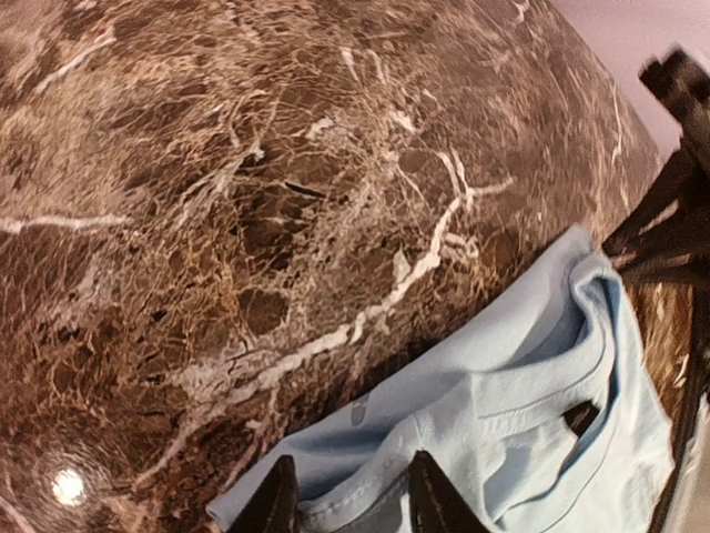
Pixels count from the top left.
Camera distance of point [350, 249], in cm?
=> roughly 14.7cm
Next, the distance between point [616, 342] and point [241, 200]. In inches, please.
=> roughly 7.6in
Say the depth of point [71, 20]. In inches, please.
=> roughly 4.6in
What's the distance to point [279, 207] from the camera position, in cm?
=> roughly 13.9cm
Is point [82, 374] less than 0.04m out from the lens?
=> no
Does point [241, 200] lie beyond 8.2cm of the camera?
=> yes
